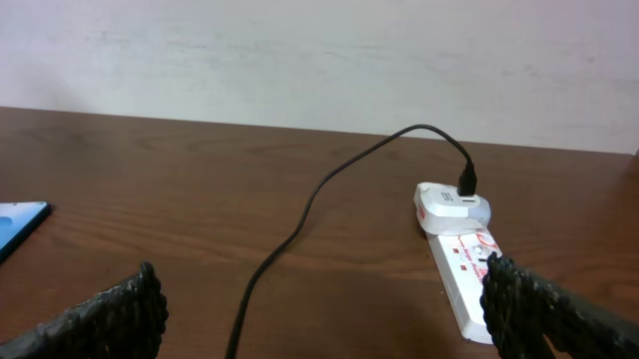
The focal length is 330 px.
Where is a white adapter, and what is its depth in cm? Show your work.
Pixel: (453, 215)
Endpoints: (438, 269), (497, 247)
Span in pixels = √((497 - 438)² + (269 - 247)²) = 63 px
Actual span ≈ 6.5 cm
Depth = focal length · actual span / span in pixels = 330 · 6.5 / 63 = 34.0 cm
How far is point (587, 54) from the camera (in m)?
0.525
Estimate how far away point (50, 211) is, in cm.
37.8
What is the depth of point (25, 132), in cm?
55.7
